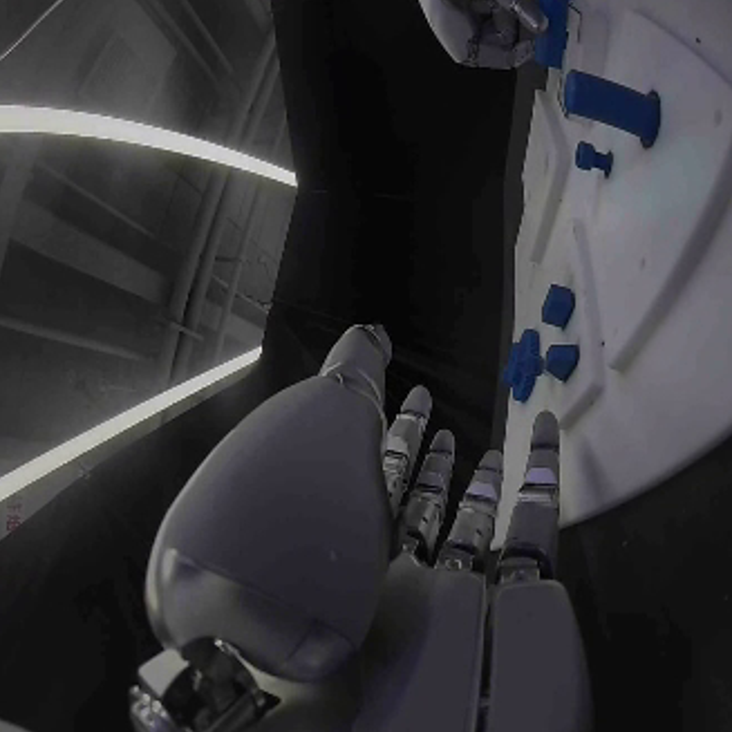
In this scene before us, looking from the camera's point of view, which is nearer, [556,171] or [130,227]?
[556,171]

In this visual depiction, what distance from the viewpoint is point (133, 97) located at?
1511 millimetres

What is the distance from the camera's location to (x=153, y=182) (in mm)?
1755

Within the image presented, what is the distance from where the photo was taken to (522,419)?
0.23 m

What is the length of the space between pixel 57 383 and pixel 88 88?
174.1 cm

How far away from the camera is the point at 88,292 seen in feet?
4.94

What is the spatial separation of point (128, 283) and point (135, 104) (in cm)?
118.1

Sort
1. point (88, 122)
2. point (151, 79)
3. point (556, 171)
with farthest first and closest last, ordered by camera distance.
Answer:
point (151, 79) > point (88, 122) > point (556, 171)

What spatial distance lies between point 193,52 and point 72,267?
1836 millimetres

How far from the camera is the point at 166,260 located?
209.8 cm

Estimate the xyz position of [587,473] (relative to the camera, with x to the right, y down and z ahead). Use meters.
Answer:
(0.100, 0.038, 0.113)

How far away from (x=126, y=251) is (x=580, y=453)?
2555 mm

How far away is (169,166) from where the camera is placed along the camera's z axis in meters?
1.84

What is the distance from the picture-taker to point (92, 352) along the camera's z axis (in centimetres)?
166.4

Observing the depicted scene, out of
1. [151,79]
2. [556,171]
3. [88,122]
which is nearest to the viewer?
[556,171]

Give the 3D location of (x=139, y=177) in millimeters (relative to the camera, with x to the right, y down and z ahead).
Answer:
(-1617, -1122, 1634)

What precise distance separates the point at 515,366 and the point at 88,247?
7.830 ft

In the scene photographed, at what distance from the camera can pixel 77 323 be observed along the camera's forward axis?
1.47m

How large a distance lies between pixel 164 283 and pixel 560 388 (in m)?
2.74

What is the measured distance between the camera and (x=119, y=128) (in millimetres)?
961

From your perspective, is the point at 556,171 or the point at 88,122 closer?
the point at 556,171

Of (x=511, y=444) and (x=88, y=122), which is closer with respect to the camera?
(x=511, y=444)

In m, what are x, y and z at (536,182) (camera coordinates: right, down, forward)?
(0.162, -0.134, 0.240)
